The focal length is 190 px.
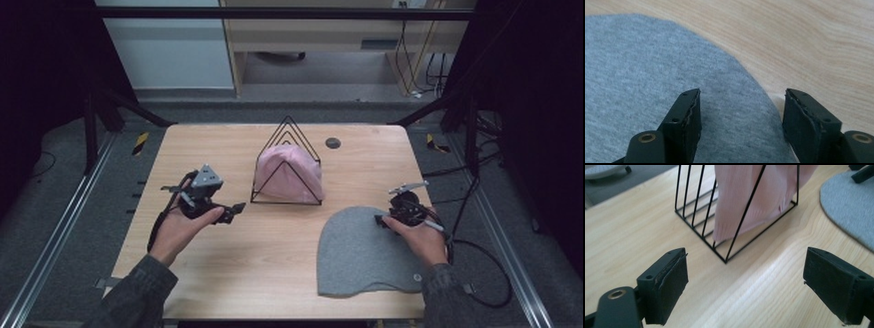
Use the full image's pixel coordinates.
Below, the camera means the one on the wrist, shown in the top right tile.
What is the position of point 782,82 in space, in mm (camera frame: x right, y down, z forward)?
(32, 1, 117)

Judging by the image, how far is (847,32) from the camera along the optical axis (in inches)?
4.96

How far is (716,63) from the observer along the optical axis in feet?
0.394

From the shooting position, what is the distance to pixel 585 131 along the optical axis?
4.22 inches

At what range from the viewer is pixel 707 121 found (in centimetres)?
10.6

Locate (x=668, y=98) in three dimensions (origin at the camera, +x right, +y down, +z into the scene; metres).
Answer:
(-0.035, 0.010, 0.111)

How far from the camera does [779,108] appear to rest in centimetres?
11.2

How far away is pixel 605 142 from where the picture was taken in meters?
0.105

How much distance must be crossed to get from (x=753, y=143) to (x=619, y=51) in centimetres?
10.0

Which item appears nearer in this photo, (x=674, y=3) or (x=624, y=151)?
(x=624, y=151)

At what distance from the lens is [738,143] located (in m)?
0.105

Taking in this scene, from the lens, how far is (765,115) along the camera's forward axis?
4.15 inches

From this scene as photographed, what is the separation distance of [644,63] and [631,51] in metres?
0.012

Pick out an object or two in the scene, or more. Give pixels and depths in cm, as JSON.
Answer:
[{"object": "grey hat", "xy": [628, 100], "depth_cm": 11.2}]

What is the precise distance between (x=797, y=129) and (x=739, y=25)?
7.8 centimetres

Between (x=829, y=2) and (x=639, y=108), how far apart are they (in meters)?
0.141

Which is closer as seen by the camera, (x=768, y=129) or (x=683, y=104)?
(x=683, y=104)
